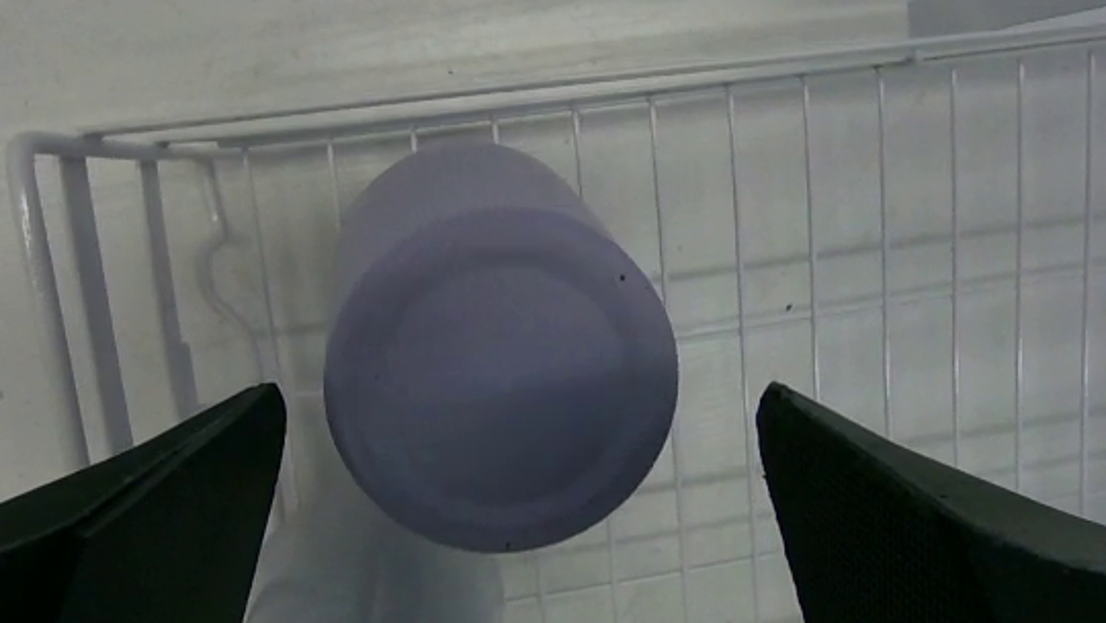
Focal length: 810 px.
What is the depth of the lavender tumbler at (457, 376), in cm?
13.6
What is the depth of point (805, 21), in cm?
31.0
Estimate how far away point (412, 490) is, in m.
0.137
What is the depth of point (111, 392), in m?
0.199
